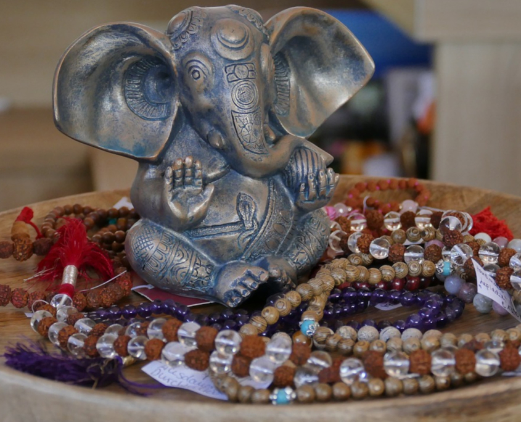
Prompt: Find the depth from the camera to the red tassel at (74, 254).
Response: ~56.0 cm

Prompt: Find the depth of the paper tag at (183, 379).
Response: ~46.5 cm

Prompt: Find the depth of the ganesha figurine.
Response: ~51.6 cm

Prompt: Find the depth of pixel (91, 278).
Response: ~57.7 cm

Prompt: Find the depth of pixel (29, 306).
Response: ~52.4 cm

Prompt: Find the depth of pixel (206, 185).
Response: ~52.4 cm

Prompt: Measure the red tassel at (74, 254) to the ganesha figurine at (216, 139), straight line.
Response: ~10.6 cm

